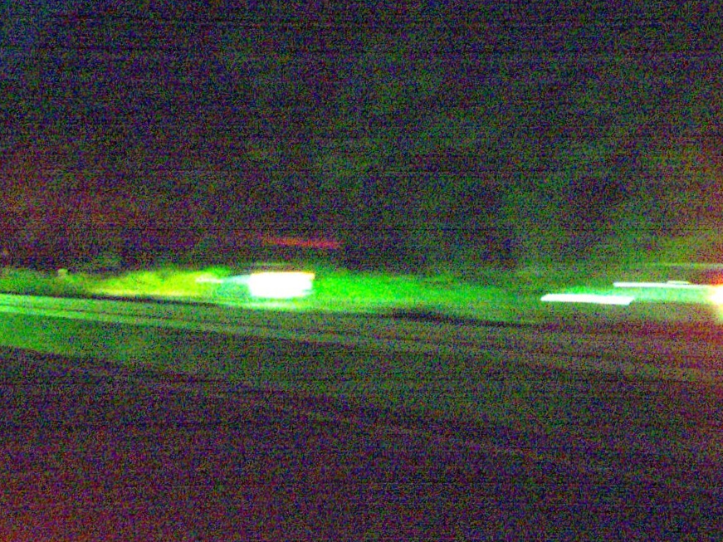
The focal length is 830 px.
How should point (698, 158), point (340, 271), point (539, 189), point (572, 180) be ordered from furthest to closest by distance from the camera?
point (340, 271) > point (539, 189) > point (572, 180) > point (698, 158)

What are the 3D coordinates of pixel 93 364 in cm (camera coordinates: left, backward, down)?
(353, -1138, 120)

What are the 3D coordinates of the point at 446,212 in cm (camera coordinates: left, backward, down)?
(-330, -3128, -214)

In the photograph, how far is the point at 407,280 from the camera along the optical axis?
3423 centimetres

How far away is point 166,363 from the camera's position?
10751 mm

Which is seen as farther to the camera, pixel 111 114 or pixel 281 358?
pixel 111 114

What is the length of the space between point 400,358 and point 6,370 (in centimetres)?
554

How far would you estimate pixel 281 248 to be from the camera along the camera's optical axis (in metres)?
41.4

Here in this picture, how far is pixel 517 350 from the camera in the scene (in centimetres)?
713

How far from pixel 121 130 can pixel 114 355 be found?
35.4 m

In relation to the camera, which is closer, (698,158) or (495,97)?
(698,158)

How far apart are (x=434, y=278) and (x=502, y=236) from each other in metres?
3.98

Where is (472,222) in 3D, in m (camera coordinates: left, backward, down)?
(-4.32, -31.65, -1.80)

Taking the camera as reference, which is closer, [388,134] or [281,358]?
[281,358]

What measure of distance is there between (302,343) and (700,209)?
23.1 meters

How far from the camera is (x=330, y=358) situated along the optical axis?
30.1 ft

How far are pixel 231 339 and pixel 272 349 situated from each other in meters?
1.56

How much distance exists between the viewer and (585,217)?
32105 millimetres

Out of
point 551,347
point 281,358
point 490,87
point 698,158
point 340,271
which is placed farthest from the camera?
point 340,271

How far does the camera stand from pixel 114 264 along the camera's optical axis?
51639 millimetres

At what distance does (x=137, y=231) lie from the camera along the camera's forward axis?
5352 cm

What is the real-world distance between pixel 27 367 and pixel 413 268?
82.5 feet

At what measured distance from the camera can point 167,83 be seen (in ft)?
160
